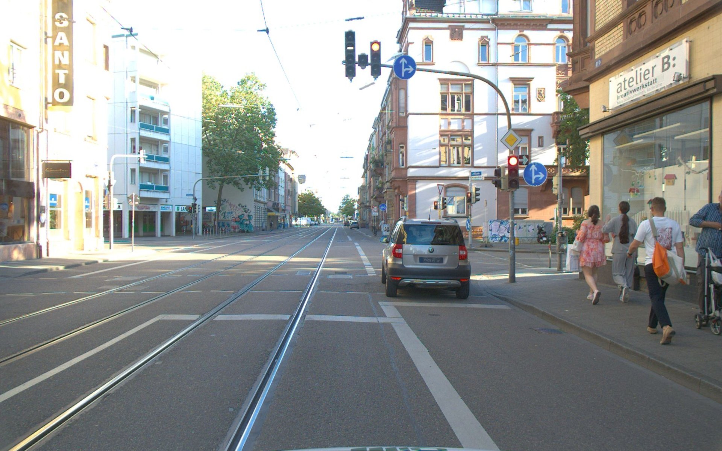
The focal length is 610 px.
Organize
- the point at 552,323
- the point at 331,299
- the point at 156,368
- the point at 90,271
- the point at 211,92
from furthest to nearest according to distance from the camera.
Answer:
the point at 211,92 → the point at 90,271 → the point at 331,299 → the point at 552,323 → the point at 156,368

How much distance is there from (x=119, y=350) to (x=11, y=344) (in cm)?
180

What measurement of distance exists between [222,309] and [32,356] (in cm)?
393

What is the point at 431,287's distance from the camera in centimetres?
1249

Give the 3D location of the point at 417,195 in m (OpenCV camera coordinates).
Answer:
(4.06, -2.03, 48.54)

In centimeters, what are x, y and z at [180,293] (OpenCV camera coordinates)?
(-435, 159, 1417)

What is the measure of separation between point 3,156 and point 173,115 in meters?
43.4

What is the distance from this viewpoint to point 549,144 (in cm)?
4882

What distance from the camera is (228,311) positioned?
10.8 metres

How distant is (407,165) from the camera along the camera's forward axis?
50.1 m

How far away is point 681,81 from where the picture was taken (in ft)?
34.3

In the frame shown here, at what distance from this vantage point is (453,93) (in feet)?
160

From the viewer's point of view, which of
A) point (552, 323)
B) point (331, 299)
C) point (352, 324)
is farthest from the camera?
point (331, 299)

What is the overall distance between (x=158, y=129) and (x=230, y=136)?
1442 cm

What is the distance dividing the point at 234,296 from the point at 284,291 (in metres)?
1.14

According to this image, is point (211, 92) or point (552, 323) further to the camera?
point (211, 92)

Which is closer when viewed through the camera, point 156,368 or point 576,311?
point 156,368

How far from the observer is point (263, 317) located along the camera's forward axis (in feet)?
32.8

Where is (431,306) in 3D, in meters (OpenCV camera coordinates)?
(1.26, 1.56, 11.71)

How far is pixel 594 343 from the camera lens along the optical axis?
846 cm

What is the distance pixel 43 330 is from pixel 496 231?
3802 cm

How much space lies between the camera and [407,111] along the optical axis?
49.9 m

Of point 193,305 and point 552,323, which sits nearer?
point 552,323
